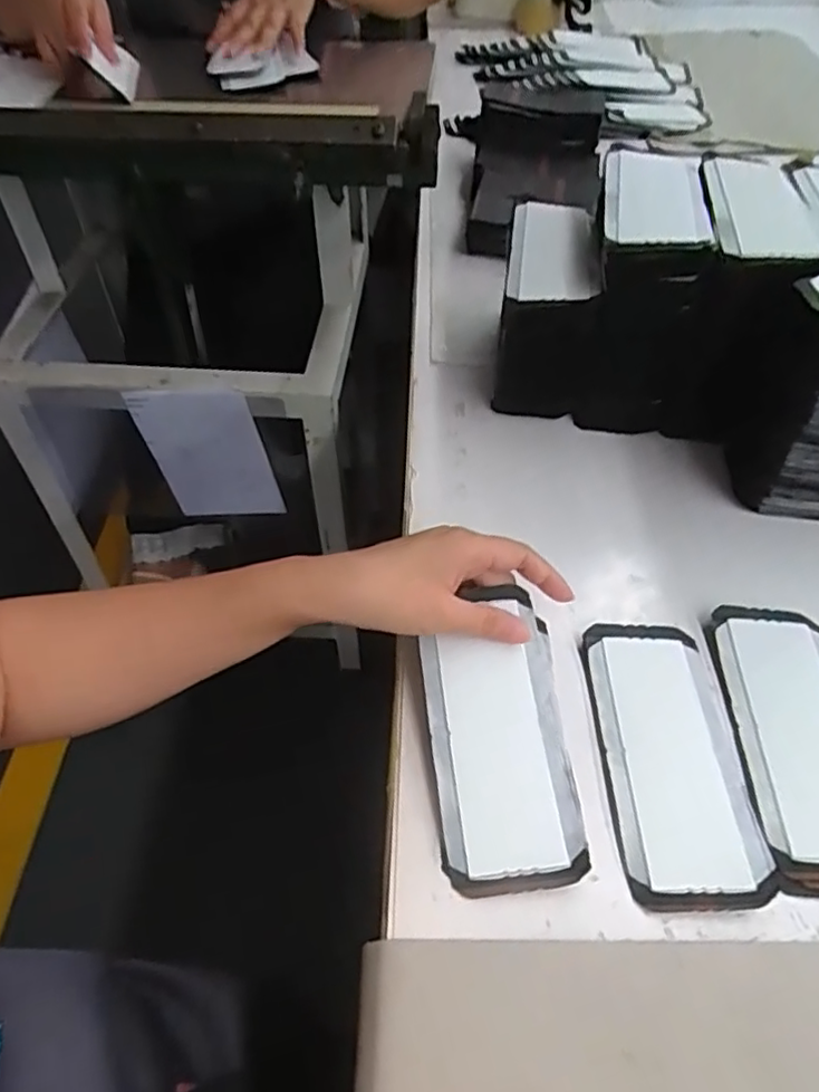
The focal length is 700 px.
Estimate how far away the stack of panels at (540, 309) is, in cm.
59.6
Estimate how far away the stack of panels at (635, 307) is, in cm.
57.1
